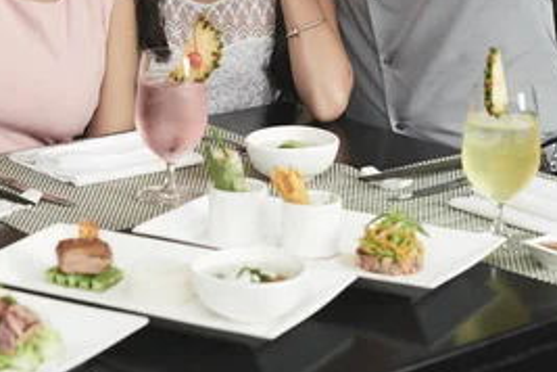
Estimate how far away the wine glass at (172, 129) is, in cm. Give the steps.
Opposite edges: (168, 57), (158, 204)
Physical span ≈ 18.7 cm
Span in pixels = √((168 − 158)² + (204 − 57)²) = 147 px
Focal length ≈ 1540 px
Depth = focal length × physical span / span in pixels = 1540 × 18.7 / 147 = 195.9 cm
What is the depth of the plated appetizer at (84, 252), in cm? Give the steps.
Opposite edges: (46, 273), (123, 273)
Physical span ≈ 7.9 cm
Span in pixels = 123 − 46 = 77 px
Depth = focal length × physical span / span in pixels = 1540 × 7.9 / 77 = 158.0 cm
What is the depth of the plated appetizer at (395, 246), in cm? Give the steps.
Opposite edges: (355, 249), (424, 249)
Physical span ≈ 7.3 cm
Span in pixels = 424 − 355 = 69 px
Depth = focal length × physical span / span in pixels = 1540 × 7.3 / 69 = 162.9 cm
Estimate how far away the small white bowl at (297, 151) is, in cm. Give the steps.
Opposite edges: (244, 146), (339, 149)
Physical span ≈ 12.6 cm
Span in pixels = √((339 − 244)² + (149 − 146)²) = 95 px
Depth = focal length × physical span / span in pixels = 1540 × 12.6 / 95 = 204.3 cm
